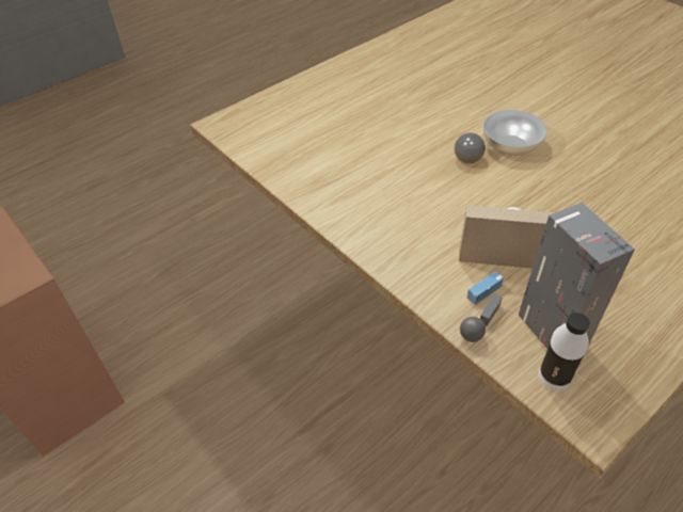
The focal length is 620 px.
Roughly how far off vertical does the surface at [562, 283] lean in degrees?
0 degrees
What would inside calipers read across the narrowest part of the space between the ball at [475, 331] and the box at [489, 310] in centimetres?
1.2 centimeters
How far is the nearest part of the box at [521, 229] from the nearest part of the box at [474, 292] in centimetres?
3.7 centimeters
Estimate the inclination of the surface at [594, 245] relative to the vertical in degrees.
90 degrees
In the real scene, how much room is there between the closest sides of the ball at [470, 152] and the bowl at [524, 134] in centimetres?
1.3 centimeters
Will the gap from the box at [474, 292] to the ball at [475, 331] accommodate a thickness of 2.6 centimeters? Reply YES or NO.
YES
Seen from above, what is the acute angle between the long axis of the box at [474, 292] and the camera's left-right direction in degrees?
37 degrees
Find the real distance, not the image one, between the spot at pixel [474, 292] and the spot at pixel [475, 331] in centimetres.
9.0 centimeters
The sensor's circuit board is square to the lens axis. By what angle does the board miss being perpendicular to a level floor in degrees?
48 degrees
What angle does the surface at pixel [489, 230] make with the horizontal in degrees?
90 degrees
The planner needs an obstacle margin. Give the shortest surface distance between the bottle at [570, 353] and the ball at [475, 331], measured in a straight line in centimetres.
9.8 centimeters
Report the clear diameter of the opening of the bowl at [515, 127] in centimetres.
13.2 centimeters
